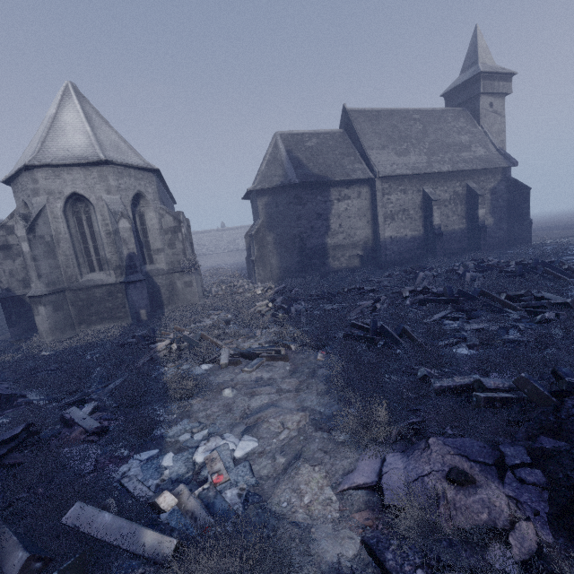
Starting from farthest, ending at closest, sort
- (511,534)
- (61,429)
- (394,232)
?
1. (394,232)
2. (61,429)
3. (511,534)

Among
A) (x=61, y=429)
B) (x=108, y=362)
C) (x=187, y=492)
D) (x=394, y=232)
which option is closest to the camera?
(x=187, y=492)

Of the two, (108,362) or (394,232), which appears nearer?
(108,362)

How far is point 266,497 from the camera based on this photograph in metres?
3.54

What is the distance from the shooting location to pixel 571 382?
154 inches

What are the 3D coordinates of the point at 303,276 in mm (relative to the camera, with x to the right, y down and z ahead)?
(1237, -769, 21391)

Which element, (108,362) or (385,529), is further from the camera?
(108,362)

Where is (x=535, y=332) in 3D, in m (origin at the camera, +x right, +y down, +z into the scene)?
(5.44, 0.99, 6.27)

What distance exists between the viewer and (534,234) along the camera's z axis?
3575 cm

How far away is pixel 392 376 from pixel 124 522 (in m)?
4.69

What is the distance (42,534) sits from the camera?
3160 millimetres

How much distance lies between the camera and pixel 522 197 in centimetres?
2419

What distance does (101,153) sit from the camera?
1270cm

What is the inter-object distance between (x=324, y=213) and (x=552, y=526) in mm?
20118

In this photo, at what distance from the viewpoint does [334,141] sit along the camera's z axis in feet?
76.1

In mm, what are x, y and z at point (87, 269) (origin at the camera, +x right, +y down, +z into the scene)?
(-9207, -807, 13242)

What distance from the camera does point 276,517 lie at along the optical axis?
10.6ft

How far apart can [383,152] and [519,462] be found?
23.7m

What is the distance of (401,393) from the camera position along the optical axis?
15.6ft

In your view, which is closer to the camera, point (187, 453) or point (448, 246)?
point (187, 453)

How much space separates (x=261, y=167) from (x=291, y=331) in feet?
54.4

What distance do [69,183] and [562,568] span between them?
16655 millimetres

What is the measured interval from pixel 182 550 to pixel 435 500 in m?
2.50
